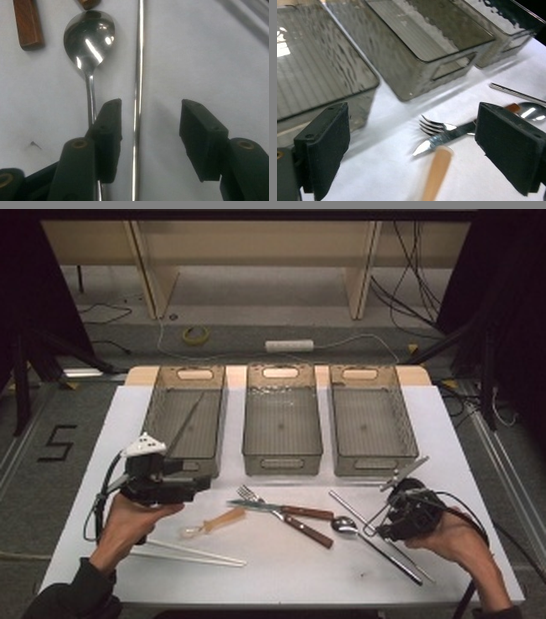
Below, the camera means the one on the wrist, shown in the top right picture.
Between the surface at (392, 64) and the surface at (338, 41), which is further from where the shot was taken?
the surface at (392, 64)
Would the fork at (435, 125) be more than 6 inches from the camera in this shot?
yes
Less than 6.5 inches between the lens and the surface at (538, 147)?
yes
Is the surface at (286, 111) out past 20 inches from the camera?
no
